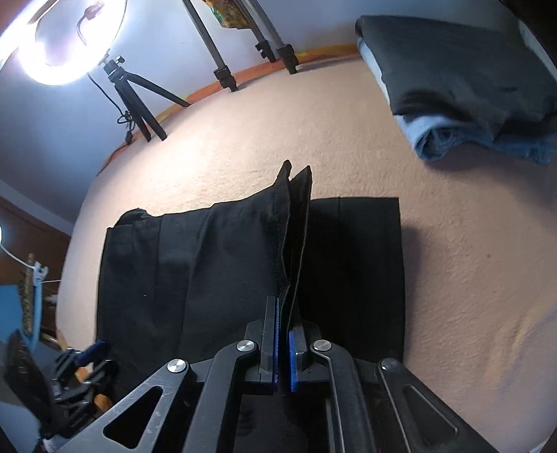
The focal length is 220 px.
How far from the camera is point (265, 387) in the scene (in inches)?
2.35

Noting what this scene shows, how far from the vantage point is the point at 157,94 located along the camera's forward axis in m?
0.381

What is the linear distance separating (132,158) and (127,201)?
0.496ft

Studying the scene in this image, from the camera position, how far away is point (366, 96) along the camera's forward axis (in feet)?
0.624

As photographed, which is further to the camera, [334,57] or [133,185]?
[133,185]

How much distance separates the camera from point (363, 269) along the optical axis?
0.415 ft

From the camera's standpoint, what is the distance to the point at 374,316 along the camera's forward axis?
11.5cm

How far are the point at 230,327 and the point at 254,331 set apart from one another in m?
0.069

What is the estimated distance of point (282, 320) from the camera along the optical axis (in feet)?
0.314

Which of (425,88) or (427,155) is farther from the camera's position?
(427,155)

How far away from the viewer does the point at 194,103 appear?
0.359 metres

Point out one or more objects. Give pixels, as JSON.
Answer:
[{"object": "glowing ring light", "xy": [71, 38]}]

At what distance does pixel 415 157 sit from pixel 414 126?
28mm

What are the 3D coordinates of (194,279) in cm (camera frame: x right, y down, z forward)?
(-6.9, 4.2, 17.1)

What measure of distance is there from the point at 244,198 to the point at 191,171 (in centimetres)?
10.3

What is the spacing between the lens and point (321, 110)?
0.203 metres

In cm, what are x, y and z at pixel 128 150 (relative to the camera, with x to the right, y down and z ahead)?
(-36.5, -19.0, 43.3)

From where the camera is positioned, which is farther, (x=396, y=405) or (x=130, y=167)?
(x=130, y=167)
